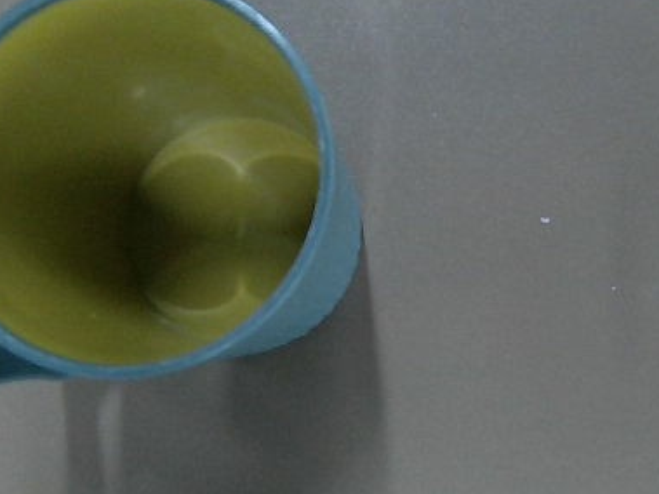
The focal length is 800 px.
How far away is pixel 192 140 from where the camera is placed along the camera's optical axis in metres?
0.26

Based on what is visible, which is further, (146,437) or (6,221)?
(146,437)

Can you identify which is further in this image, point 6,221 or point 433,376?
point 433,376

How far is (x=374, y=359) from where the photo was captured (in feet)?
0.83

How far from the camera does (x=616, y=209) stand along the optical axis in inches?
9.73

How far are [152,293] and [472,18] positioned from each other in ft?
0.44

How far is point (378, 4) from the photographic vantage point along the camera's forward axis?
265 mm

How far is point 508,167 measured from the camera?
0.25m

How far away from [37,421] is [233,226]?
89mm

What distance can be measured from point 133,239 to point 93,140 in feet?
0.15

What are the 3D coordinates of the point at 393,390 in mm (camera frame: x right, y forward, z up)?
(20, 251, -45)

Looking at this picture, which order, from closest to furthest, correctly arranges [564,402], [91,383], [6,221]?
1. [6,221]
2. [564,402]
3. [91,383]

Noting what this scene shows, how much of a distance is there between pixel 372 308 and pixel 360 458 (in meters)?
0.05

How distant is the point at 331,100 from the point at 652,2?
0.11 metres

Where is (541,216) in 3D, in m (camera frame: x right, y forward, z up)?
(0.067, 0.250, 0.010)

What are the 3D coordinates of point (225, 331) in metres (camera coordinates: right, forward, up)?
(-0.033, 0.258, -0.027)

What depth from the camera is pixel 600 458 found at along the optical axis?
239mm

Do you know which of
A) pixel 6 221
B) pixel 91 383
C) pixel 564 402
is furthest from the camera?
pixel 91 383

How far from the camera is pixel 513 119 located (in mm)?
255

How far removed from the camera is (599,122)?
251 mm

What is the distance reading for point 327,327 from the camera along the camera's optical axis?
0.26m

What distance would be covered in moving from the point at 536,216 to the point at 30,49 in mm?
149
